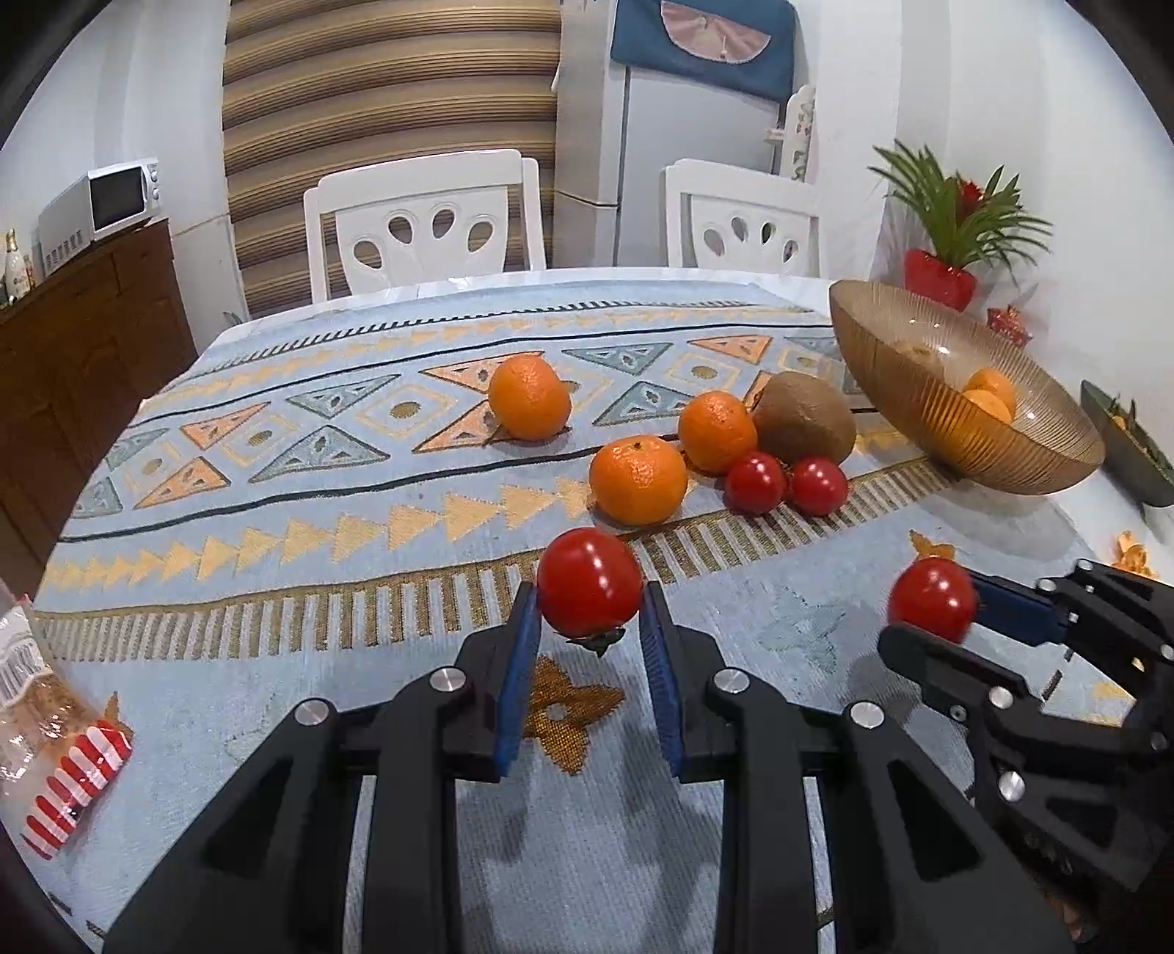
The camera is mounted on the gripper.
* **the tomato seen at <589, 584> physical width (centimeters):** 2.8
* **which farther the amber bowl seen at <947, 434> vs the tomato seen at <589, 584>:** amber bowl
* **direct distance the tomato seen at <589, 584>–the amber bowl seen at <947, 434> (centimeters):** 22.9
